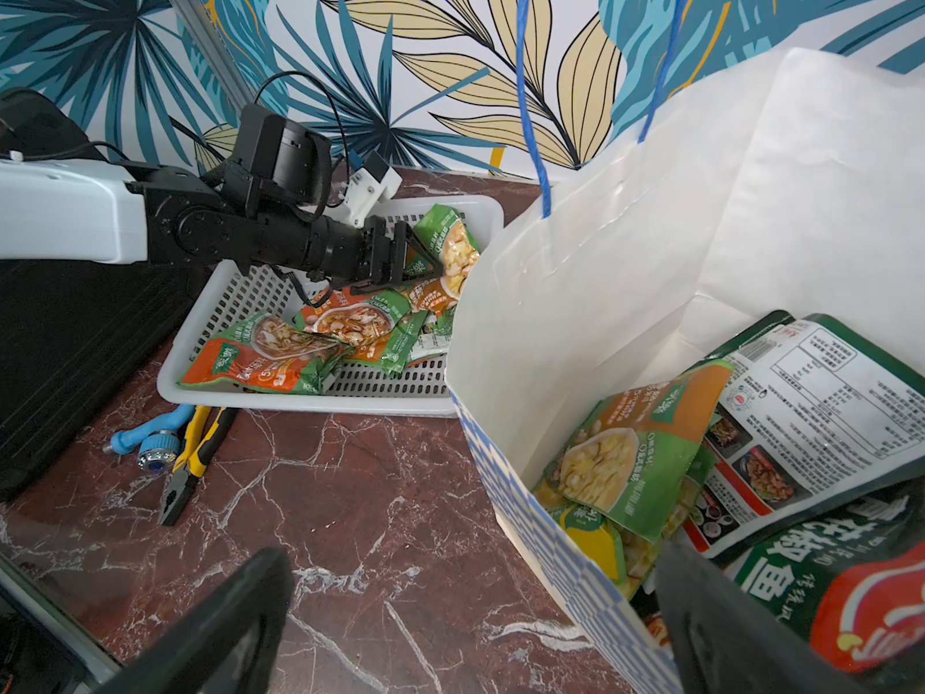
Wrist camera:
(1) Which side would I find the grey basket at <315, 401> on relative to my fingers, left or right?
Solution: left
(2) By how much should the gripper move forward to bring its tips level with the grey basket at <315, 401>? I need it in centimeters. Number only.
Solution: 23.3
